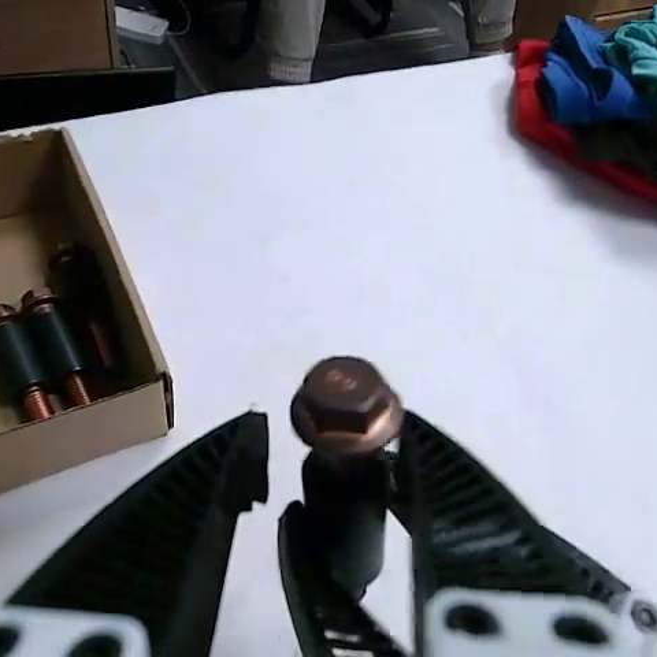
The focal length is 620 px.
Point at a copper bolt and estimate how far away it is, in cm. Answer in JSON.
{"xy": [346, 411], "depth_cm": 11.2}
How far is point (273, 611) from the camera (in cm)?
24.9
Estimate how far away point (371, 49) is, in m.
1.82
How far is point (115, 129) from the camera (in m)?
0.39
